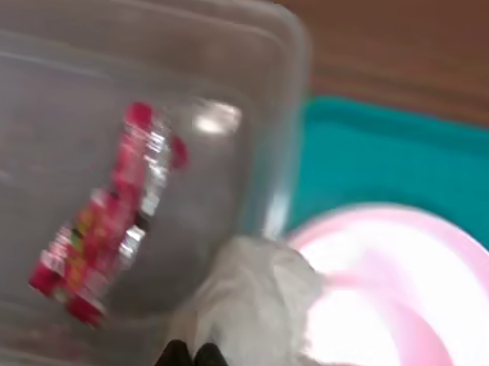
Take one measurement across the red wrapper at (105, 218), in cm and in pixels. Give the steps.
Physical size ~ 12.1 cm
Edges: (63, 301), (159, 116)
Size in pixels = sqrt((159 - 63)**2 + (301 - 116)**2) = 208 px
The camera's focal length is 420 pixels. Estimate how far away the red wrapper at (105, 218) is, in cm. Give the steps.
Depth = focal length * physical size / size in pixels = 420 * 12.1 / 208 = 24.4 cm
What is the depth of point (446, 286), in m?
0.269
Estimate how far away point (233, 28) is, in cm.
19.9
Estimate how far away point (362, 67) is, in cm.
30.2
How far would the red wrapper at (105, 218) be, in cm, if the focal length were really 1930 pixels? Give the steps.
Depth = focal length * physical size / size in pixels = 1930 * 12.1 / 208 = 112.3 cm
